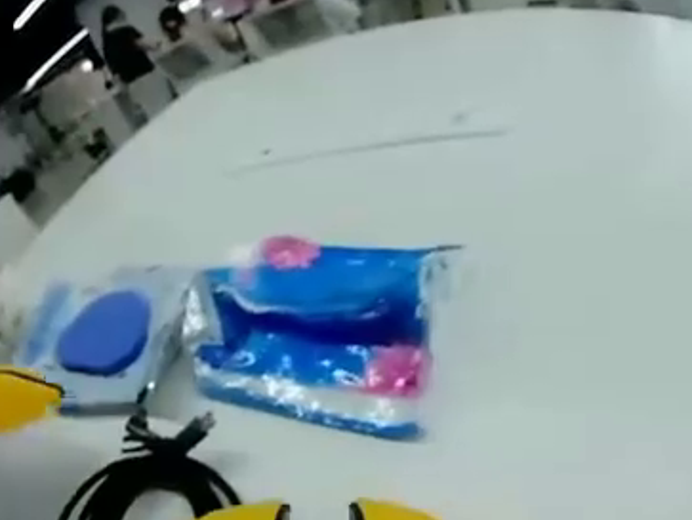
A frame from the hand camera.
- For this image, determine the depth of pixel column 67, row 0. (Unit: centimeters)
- 302.1 cm.
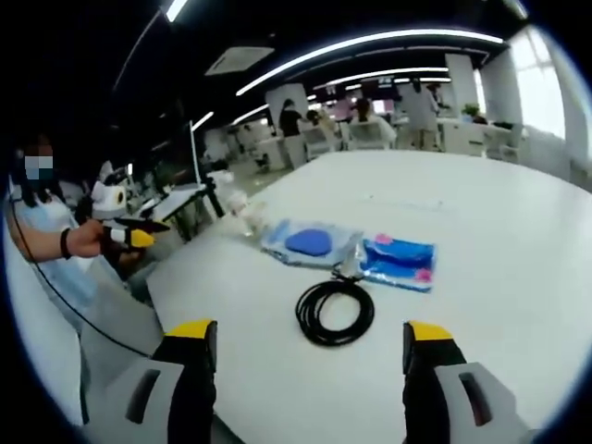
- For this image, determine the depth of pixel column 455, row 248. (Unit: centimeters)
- 28.6 cm.
